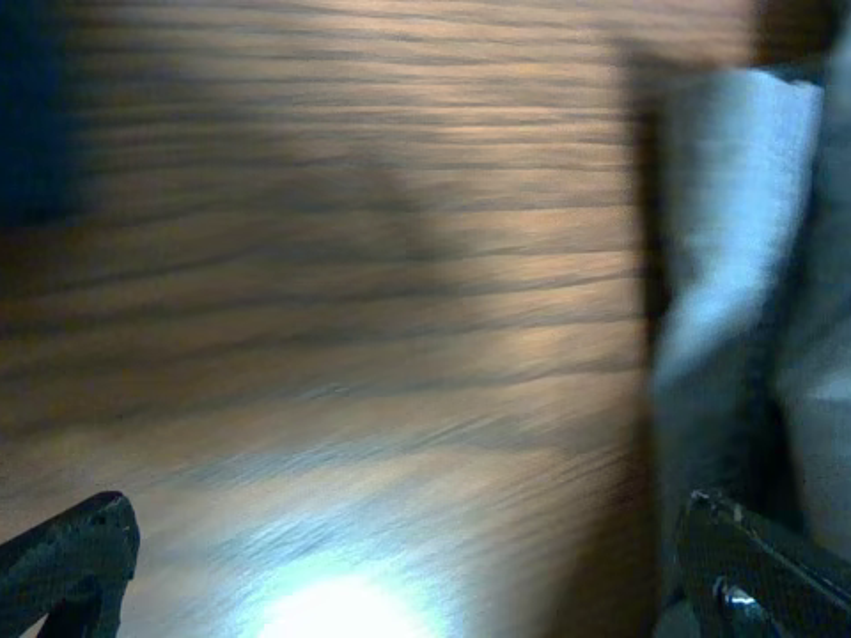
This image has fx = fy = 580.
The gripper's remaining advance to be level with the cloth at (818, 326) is 7.2 cm.
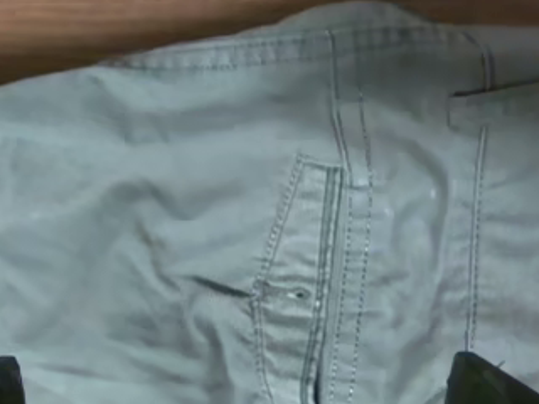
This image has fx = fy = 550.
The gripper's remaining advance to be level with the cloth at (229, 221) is 16.3 cm.
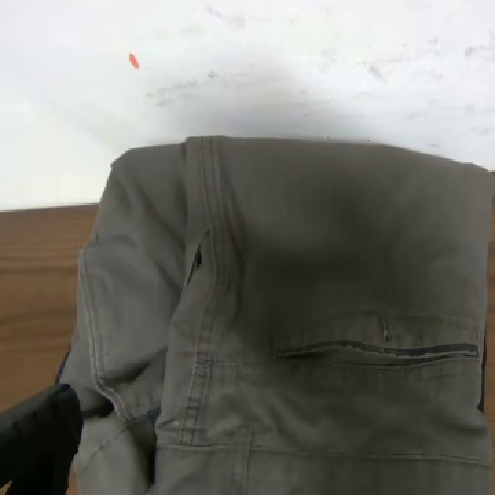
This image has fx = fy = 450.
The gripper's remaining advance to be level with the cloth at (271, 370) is 14.6 cm.
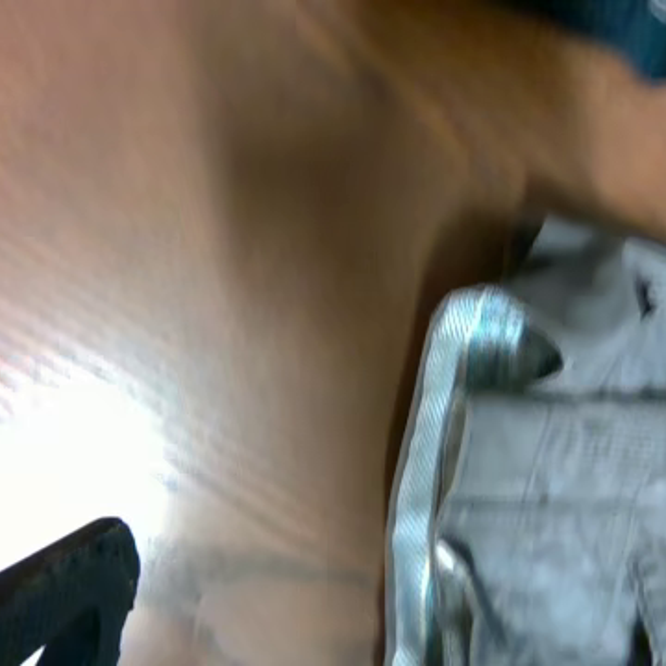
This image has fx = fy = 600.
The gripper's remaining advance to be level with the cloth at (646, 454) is 14.9 cm.
